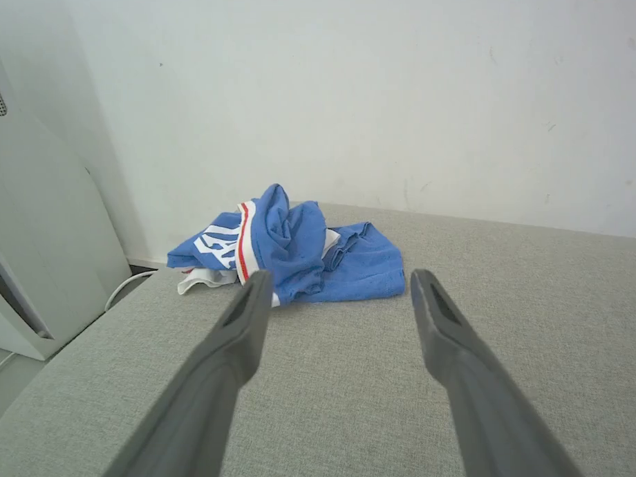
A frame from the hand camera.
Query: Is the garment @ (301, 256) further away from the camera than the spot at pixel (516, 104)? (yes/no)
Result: No
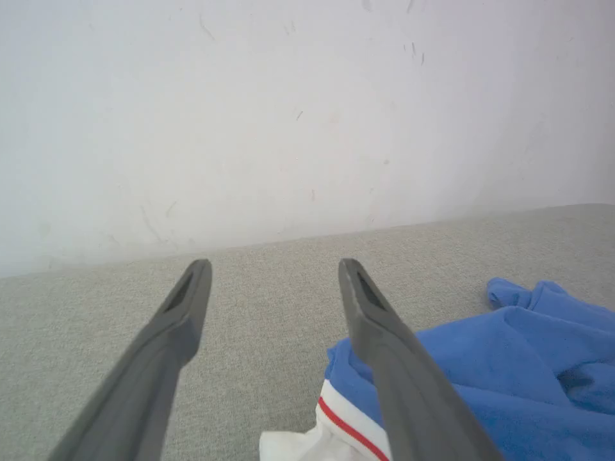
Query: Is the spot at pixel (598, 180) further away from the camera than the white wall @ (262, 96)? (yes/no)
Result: Yes
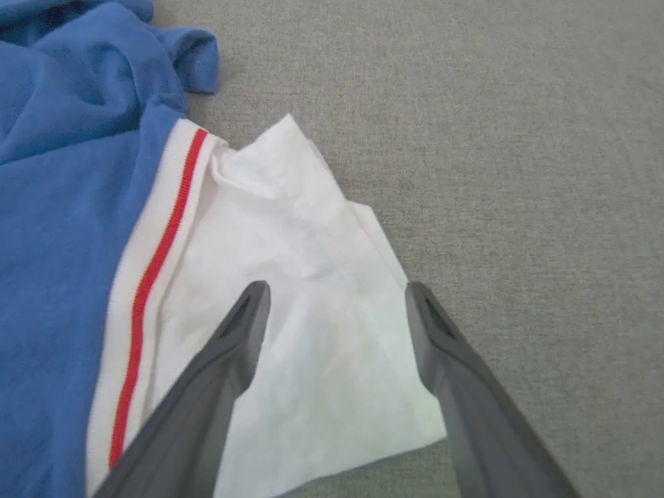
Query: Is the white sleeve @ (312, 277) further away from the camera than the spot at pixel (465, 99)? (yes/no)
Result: No
